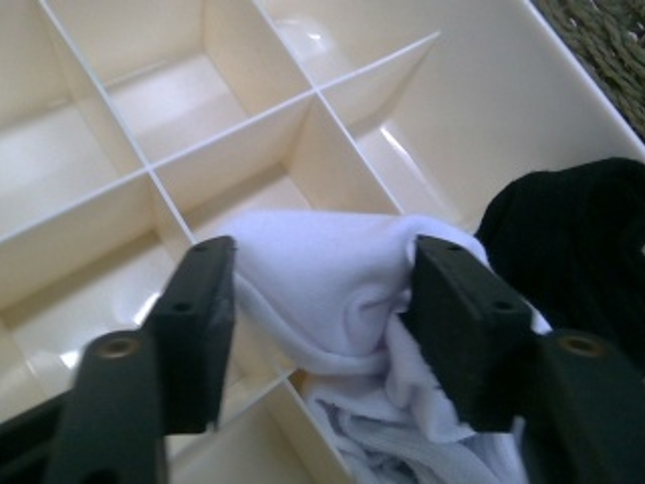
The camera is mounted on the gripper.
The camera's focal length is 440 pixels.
Determine the distance from the spot at pixel (281, 315) to the white sock @ (329, 293). Measure in centimetres.
1.2 centimeters
Determine the distance from the spot at pixel (379, 37) to the spot at pixel (188, 378).
A) 5.1 centimeters
B) 9.0 centimeters
C) 15.8 centimeters
C
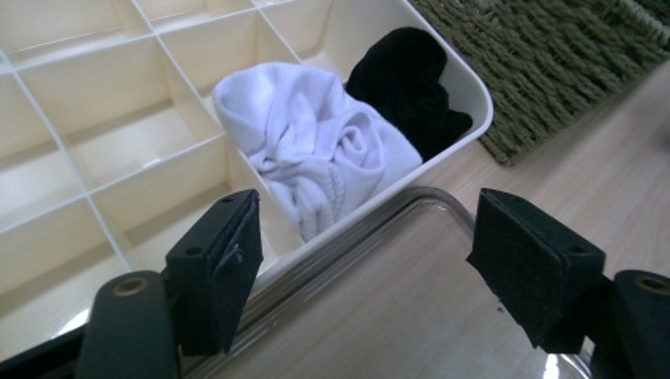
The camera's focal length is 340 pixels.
Determine the distance from the spot at pixel (76, 226) to the spot at pixel (642, 259).
A) 55.4 centimeters
B) 36.6 centimeters
C) 24.2 centimeters
B
Determine the distance from the spot at pixel (435, 280) to the white sock @ (316, 138).
A) 11.3 centimeters
B) 3.7 centimeters
C) 5.3 centimeters
D) 7.8 centimeters
A
